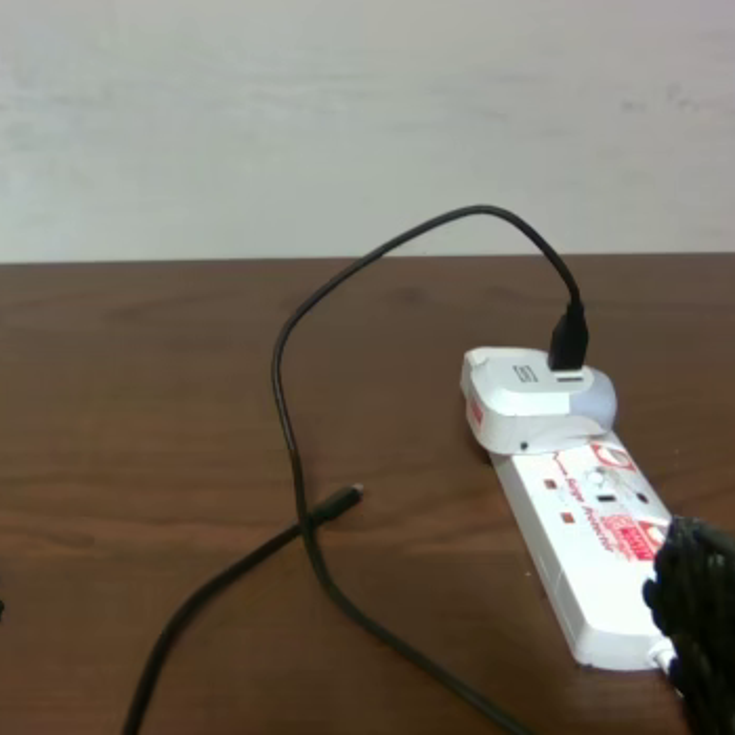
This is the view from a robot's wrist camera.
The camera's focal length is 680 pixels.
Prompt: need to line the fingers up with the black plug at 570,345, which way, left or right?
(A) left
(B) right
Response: (B)

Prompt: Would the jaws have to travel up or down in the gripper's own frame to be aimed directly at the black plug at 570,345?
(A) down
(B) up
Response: (A)

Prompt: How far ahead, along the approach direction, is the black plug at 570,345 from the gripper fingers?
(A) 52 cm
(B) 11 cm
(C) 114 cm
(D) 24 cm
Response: (D)

